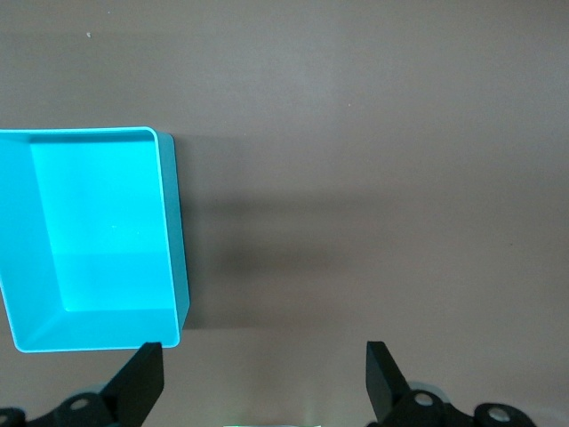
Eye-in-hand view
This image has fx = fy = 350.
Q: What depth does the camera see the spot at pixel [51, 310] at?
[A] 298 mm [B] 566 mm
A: B
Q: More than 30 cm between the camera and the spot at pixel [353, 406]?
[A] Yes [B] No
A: A
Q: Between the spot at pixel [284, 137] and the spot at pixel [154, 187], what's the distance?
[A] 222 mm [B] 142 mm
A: A
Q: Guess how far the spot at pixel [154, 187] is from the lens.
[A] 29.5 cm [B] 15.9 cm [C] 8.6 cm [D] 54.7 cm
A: D
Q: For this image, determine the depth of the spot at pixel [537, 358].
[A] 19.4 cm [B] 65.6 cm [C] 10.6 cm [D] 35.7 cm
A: B
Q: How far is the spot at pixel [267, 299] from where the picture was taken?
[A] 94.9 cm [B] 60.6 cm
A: B
